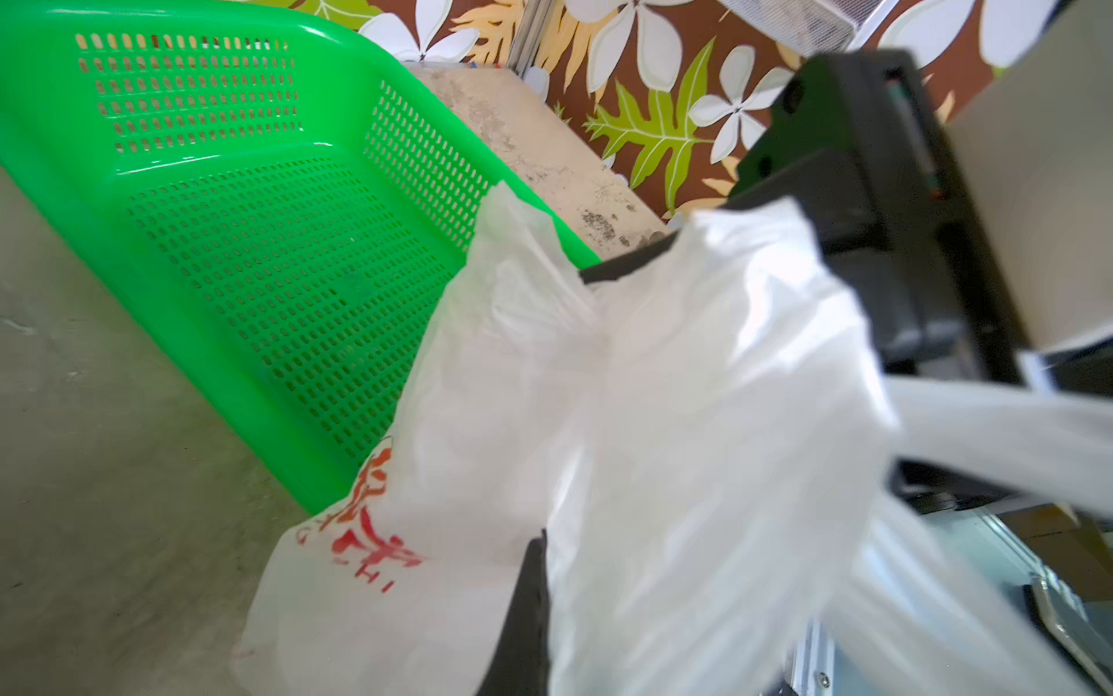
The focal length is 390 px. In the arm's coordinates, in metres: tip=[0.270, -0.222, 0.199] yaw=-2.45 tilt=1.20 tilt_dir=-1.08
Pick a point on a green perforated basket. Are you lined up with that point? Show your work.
Green perforated basket: at (245, 165)
Where the gripper would land if it went straight down: (407, 631)
Offset right in the picture ≈ -0.206 m
Offset up in the picture ≈ 0.300 m
Picture right, in the arm's axes = (cos(yaw), sin(yaw)) = (cos(-2.45), sin(-2.45)) = (-0.770, -0.638)
Picture up, in the arm's axes = (-sin(yaw), cos(yaw)) = (0.638, -0.770)
Move = offset right · picture right + offset up · picture up = -0.206 · (-0.770, -0.638) + 0.300 · (0.638, -0.770) = (0.350, -0.100) m
New position = tip + move = (0.270, -0.222) + (0.350, -0.100) = (0.620, -0.322) m
Length of the move = √(0.350² + (-0.100)²) = 0.364 m
Lined up (within 0.02 m)? 0.364 ≥ 0.02, so no
